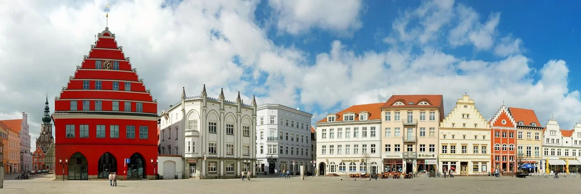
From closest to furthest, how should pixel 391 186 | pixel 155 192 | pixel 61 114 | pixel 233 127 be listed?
pixel 155 192 → pixel 391 186 → pixel 61 114 → pixel 233 127

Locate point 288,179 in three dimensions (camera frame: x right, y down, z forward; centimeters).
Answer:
(-22, 978, 6366)

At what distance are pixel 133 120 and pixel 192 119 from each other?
8790 mm

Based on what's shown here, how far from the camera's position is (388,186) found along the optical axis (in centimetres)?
4359

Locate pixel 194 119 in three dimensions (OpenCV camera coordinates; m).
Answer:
(-12.76, 2.98, 71.50)

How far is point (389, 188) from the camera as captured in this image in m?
39.5

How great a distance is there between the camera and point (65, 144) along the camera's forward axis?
205 ft

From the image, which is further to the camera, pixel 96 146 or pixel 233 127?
pixel 233 127

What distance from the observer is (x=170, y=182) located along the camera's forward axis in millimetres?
52594

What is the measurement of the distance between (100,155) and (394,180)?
34.1 meters

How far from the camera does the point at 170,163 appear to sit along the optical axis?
68750 millimetres

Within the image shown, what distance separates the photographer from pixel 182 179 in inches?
2628

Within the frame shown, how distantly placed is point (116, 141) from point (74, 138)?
15.5 feet

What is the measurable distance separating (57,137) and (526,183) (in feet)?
167

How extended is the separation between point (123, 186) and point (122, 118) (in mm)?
21620

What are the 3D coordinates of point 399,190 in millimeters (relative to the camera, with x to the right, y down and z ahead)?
(7561, 6495, 37344)

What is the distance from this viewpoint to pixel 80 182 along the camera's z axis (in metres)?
55.6

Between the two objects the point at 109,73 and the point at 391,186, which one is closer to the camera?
the point at 391,186

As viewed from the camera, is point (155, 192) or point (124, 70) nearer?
point (155, 192)

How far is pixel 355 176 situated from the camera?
63.8 meters

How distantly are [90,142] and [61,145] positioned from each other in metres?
3.27

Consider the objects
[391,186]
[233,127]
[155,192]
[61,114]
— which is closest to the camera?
[155,192]

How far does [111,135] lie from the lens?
63.9 meters
